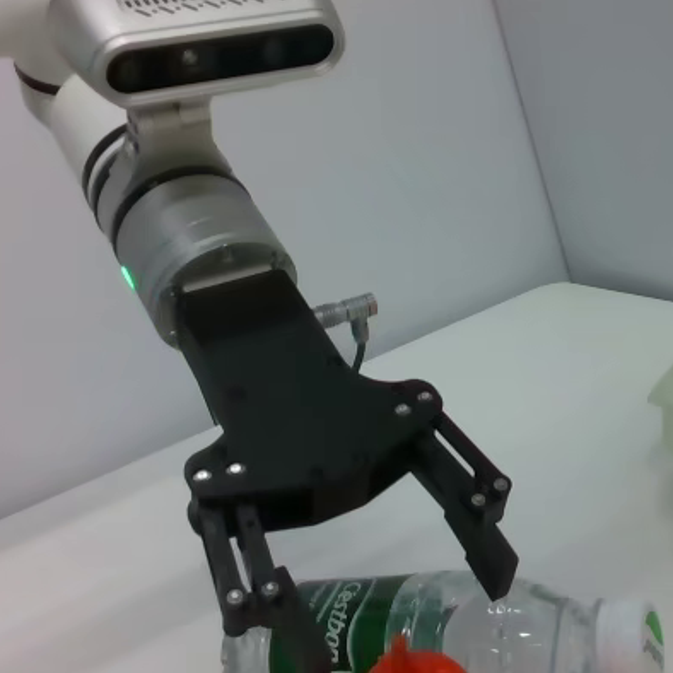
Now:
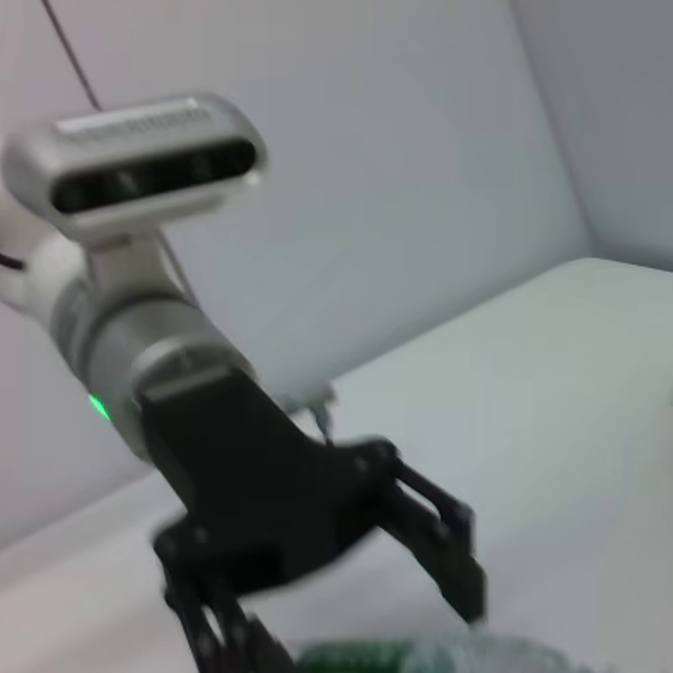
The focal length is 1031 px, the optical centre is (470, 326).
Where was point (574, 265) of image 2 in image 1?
[549, 288]
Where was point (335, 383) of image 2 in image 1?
hidden
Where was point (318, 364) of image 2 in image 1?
hidden
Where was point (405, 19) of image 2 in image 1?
[397, 36]
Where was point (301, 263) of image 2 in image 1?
hidden
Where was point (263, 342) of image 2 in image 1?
hidden
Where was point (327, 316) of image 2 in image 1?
hidden
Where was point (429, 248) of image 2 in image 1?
[407, 262]
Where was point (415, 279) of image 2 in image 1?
[392, 292]
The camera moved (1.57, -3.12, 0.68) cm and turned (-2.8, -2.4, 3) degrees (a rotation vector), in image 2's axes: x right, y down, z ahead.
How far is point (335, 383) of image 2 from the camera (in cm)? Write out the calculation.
In image 1: hidden, so can't triangulate
Depth by eye ≈ 90.6 cm
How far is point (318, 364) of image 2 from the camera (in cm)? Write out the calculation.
In image 1: hidden, so can't triangulate
Depth by eye ≈ 92.9 cm
